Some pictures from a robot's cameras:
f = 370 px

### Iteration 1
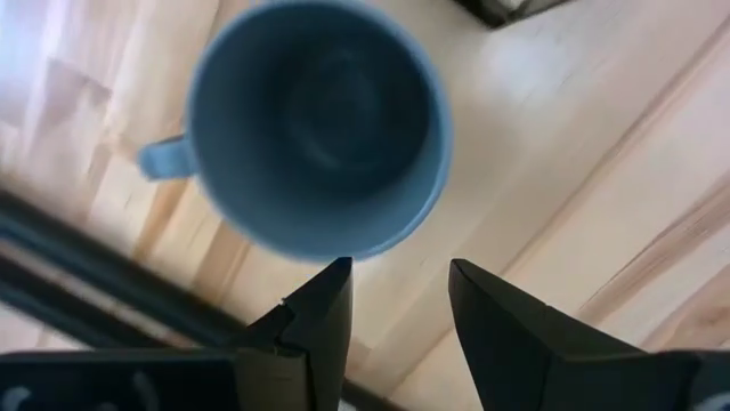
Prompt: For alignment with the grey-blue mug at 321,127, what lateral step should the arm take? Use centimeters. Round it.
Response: 4 cm left.


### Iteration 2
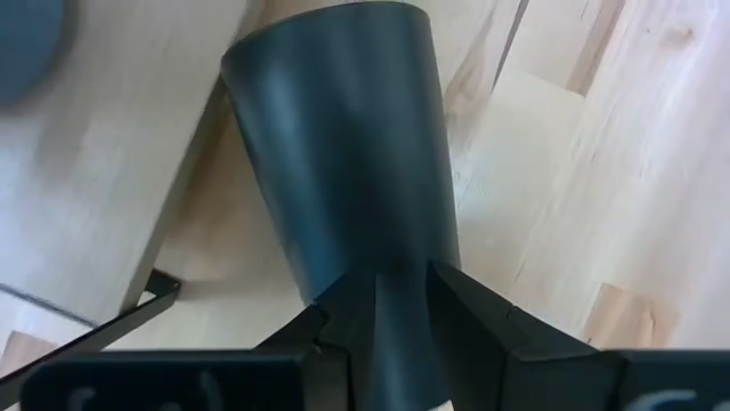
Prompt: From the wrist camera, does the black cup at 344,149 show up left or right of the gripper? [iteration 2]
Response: Left.


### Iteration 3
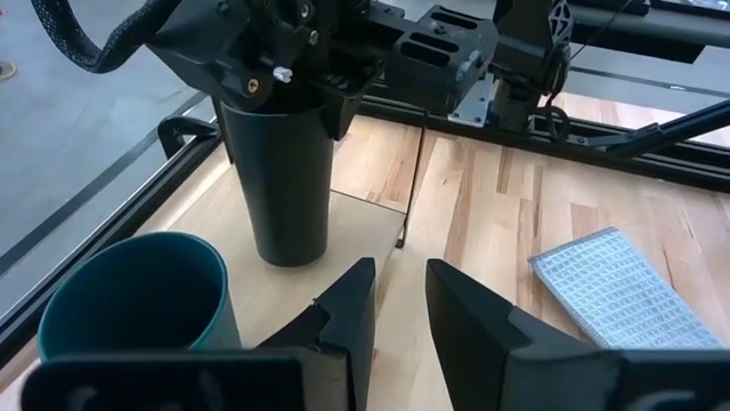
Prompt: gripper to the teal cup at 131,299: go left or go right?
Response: Left.


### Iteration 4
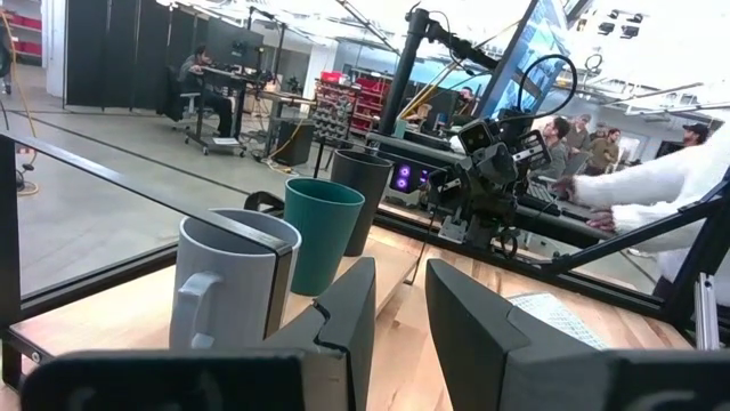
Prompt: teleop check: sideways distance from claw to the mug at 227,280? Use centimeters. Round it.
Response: 10 cm left.

